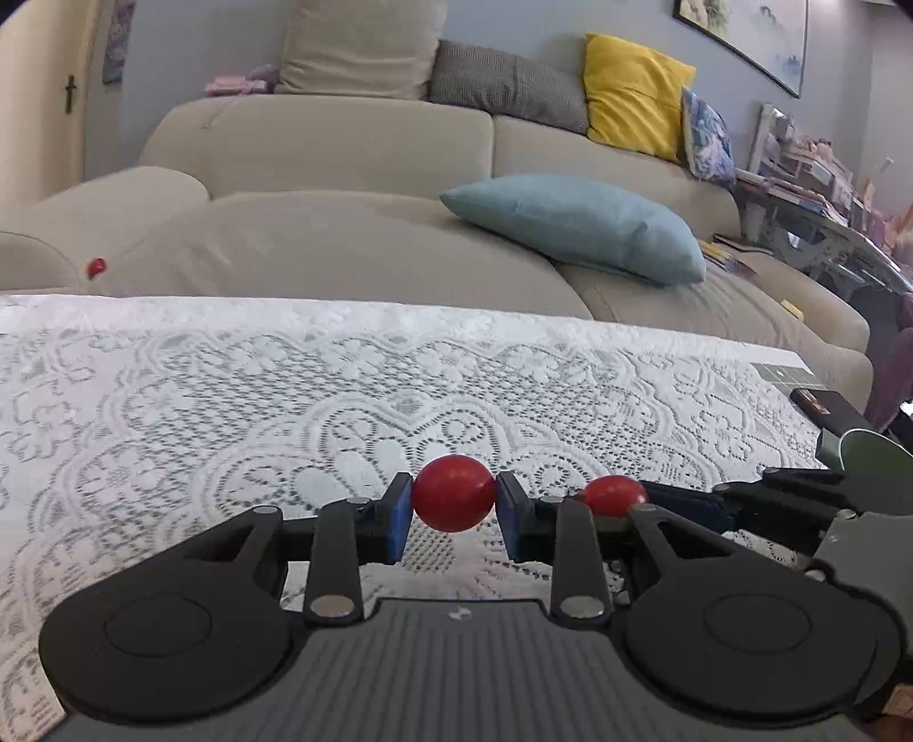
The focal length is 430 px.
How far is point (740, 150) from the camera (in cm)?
127.9
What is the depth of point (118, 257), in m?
0.481
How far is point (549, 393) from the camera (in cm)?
32.8
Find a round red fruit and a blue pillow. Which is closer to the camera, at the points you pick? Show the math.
Round red fruit: pixel (455, 488), depth ≈ 14.0 cm
Blue pillow: pixel (572, 220), depth ≈ 62.1 cm
Depths: 14.0 < 62.1
Closer to the camera: round red fruit
